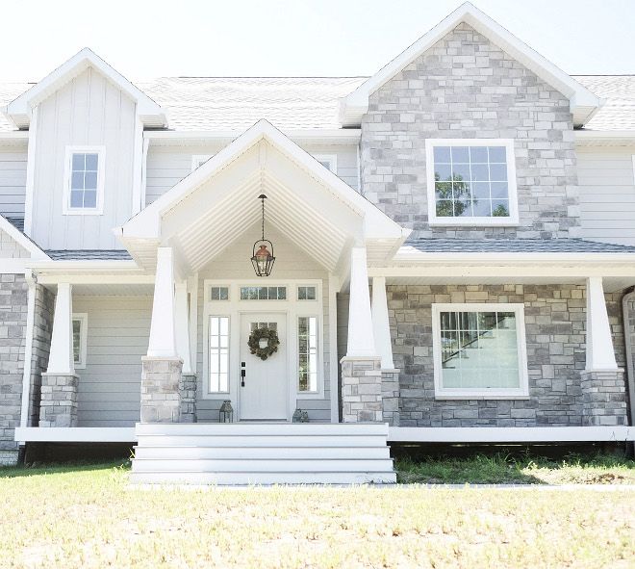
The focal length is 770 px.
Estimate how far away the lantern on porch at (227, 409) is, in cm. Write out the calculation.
Edges: (226, 399), (226, 422)
Real size ≈ 36.5 cm
Apparent size = 422 − 399 = 23 px
Depth = focal length × real size / apparent size = 770 × 36.5 / 23 = 1222.0 cm
